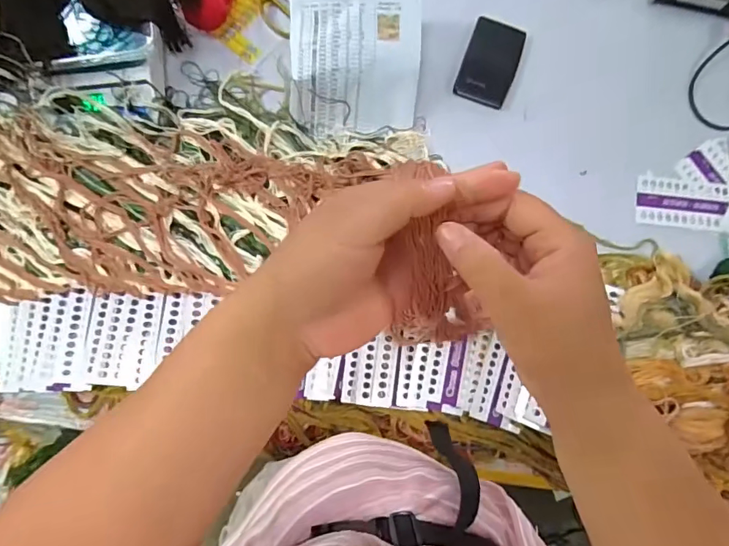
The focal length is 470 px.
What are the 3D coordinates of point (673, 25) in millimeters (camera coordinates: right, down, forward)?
(539, -430, 793)

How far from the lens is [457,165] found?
792 millimetres

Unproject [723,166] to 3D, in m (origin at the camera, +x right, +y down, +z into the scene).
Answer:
(0.608, -0.181, 0.762)

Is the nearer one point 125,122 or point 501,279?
point 501,279

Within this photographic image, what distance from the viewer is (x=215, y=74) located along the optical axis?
818mm

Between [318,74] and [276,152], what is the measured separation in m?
0.138

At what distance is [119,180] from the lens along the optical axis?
0.777 metres

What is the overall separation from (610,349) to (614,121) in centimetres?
70.5

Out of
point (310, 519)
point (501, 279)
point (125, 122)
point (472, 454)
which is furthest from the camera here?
point (125, 122)

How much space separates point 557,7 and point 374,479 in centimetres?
83.4

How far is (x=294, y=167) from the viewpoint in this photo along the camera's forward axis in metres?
0.761

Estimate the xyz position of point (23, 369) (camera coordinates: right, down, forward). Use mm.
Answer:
(-510, 146, 725)

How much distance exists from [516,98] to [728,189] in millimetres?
383

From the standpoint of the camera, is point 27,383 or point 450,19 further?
point 450,19

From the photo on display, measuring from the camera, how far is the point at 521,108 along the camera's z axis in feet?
2.597

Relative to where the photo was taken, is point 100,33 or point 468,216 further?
point 100,33

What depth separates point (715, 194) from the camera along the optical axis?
2.471 feet

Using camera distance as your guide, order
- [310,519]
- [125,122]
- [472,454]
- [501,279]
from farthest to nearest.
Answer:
[125,122] → [472,454] → [310,519] → [501,279]

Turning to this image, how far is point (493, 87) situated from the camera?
79.5 centimetres

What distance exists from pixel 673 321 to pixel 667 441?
0.538 m

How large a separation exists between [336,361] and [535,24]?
663 millimetres

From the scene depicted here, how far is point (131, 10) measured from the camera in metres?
0.746

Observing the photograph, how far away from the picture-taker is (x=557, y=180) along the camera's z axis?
78.2cm
